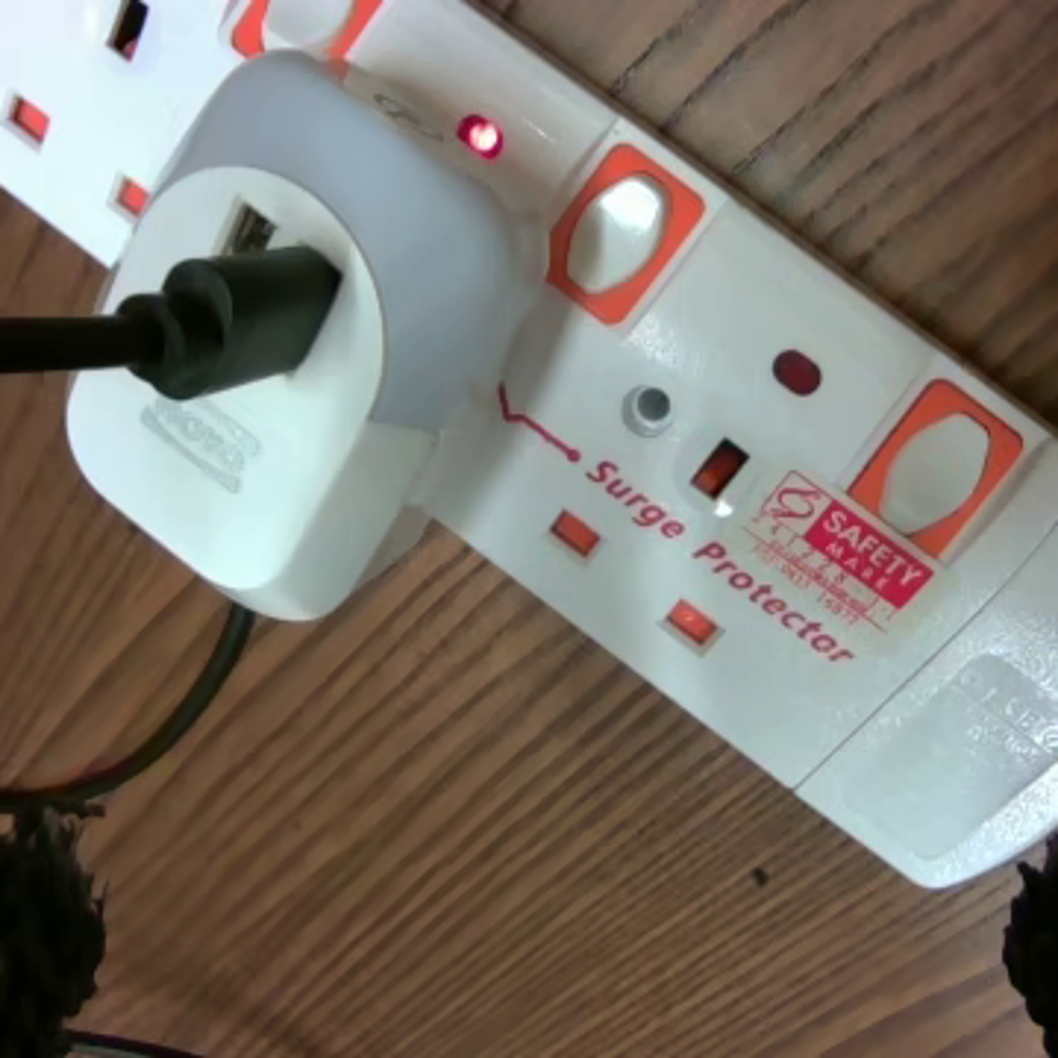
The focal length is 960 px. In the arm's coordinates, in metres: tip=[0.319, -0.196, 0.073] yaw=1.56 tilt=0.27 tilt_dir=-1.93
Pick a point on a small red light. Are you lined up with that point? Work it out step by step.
Small red light: pixel (483, 136)
Going straight down, the gripper lands at: (671, 639)
Offset right in the image ≈ -0.030 m
Offset up in the image ≈ 0.071 m
Image right, in the arm's axes = (cos(yaw), sin(yaw)) = (cos(1.56), sin(1.56)) = (0.011, 1.000)
Image up, in the arm's axes = (-sin(yaw), cos(yaw)) = (-1.000, 0.011)
Move = offset right × image right + offset up × image up = -0.030 × (0.011, 1.000) + 0.071 × (-1.000, 0.011) = (-0.071, -0.029) m
Goal = tip + move = (0.319, -0.196) + (-0.071, -0.029) = (0.248, -0.225) m
Distance to move = √((-0.071)² + (-0.029)²) = 0.077 m
Lined up (within 0.02 m)? 0.077 ≥ 0.02, so no
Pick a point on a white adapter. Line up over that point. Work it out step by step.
White adapter: pixel (268, 480)
Going straight down, the gripper lands at: (671, 639)
Offset right in the image ≈ -0.044 m
Offset up in the image ≈ 0.031 m
Image right, in the arm's axes = (cos(yaw), sin(yaw)) = (cos(1.56), sin(1.56)) = (0.011, 1.000)
Image up, in the arm's axes = (-sin(yaw), cos(yaw)) = (-1.000, 0.011)
Move = offset right × image right + offset up × image up = -0.044 × (0.011, 1.000) + 0.031 × (-1.000, 0.011) = (-0.031, -0.044) m
Goal = tip + move = (0.319, -0.196) + (-0.031, -0.044) = (0.288, -0.240) m
Distance to move = √((-0.031)² + (-0.044)²) = 0.054 m
Lined up to begin with (within 0.02 m)? 0.054 ≥ 0.02, so no
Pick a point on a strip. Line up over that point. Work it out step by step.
Strip: pixel (821, 559)
Going straight down, the gripper lands at: (671, 639)
Offset right in the image ≈ 0.021 m
Offset up in the image ≈ 0.015 m
Image right, in the arm's axes = (cos(yaw), sin(yaw)) = (cos(1.56), sin(1.56)) = (0.011, 1.000)
Image up, in the arm's axes = (-sin(yaw), cos(yaw)) = (-1.000, 0.011)
Move = offset right × image right + offset up × image up = 0.021 × (0.011, 1.000) + 0.015 × (-1.000, 0.011) = (-0.015, 0.021) m
Goal = tip + move = (0.319, -0.196) + (-0.015, 0.021) = (0.304, -0.175) m
Distance to move = √((-0.015)² + 0.021²) = 0.026 m
Lined up to begin with (within 0.02 m)? 0.026 ≥ 0.02, so no
